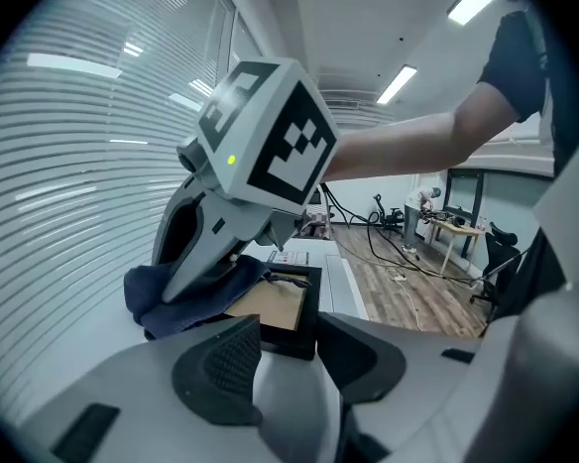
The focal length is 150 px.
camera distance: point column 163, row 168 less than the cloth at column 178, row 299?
nope
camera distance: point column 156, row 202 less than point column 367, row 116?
yep
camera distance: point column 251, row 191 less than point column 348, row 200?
yep
